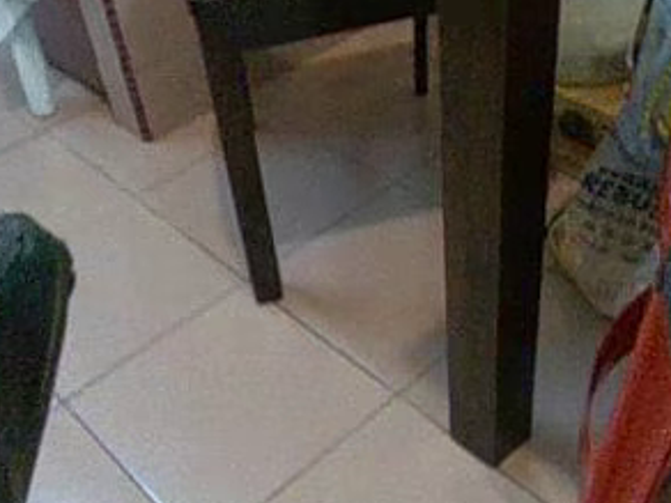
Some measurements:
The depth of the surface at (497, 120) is 63.7 cm.
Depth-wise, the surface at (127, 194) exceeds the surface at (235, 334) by 21.2 cm.
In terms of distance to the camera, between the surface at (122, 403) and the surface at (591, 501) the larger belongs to the surface at (122, 403).
